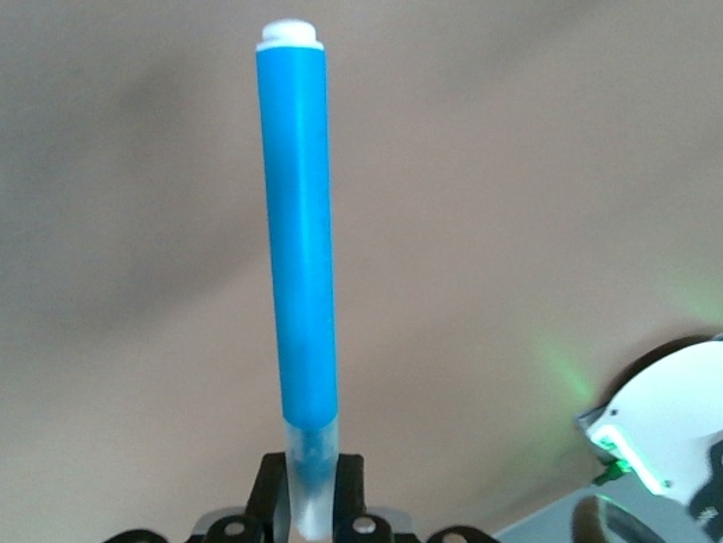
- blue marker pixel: x=297, y=256
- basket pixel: Not in this picture.
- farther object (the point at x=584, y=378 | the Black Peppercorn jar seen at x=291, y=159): Not in frame.
